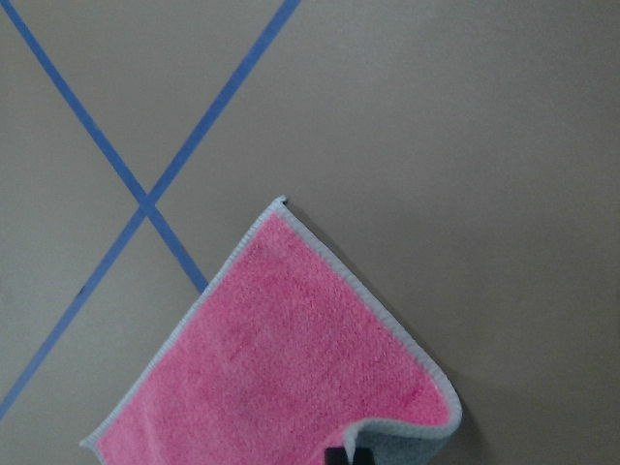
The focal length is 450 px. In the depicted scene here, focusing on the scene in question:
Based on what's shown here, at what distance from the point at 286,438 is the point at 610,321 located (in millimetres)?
171

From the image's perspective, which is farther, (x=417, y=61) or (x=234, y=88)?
(x=234, y=88)

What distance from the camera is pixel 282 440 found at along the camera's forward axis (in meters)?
0.250

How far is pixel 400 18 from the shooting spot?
0.235 metres

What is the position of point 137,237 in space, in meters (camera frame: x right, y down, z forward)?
(-0.123, 0.005, 0.319)

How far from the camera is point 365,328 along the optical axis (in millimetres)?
232

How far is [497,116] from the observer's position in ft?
0.693

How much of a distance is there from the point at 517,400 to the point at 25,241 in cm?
39.0

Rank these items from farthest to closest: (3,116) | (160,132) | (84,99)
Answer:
(3,116), (84,99), (160,132)

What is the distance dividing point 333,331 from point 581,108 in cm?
15.8

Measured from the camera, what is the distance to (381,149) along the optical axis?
0.237m

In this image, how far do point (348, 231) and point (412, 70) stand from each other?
9.0 centimetres

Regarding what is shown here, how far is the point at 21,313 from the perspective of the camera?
0.381 metres

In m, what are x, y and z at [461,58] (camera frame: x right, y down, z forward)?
(0.075, -0.085, 0.220)

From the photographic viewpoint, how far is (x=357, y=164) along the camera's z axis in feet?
0.797

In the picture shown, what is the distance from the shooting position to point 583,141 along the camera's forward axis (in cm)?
19.4

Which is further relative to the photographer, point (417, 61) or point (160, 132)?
point (160, 132)

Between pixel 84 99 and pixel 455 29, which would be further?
pixel 84 99

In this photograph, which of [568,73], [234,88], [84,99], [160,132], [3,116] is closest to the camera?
[568,73]

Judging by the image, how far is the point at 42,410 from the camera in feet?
1.188

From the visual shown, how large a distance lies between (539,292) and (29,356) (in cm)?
38.8

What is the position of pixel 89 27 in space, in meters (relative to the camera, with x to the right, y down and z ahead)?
(-0.176, -0.163, 0.356)

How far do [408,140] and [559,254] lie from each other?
8.9 cm
